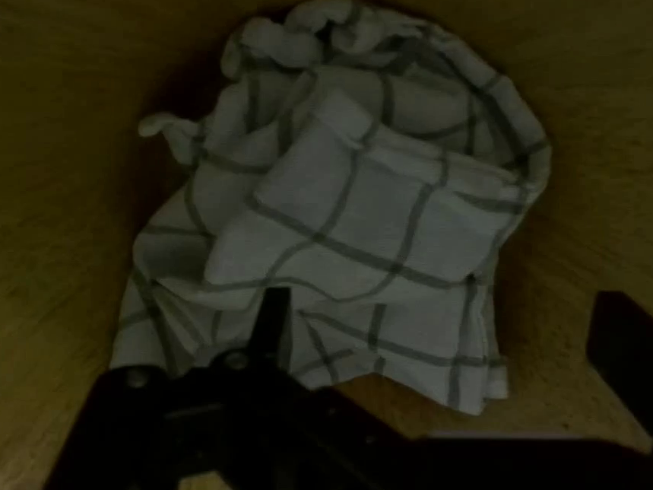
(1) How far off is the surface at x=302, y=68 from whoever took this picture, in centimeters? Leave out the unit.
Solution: 19.1
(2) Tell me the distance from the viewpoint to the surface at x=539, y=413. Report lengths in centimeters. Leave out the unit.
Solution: 24.0
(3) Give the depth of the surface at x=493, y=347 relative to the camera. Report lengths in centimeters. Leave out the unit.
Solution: 24.2
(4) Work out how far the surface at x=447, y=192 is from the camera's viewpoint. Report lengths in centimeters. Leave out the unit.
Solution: 19.8
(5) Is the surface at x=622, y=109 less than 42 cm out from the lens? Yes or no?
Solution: Yes
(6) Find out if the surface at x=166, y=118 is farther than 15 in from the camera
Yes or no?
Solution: No
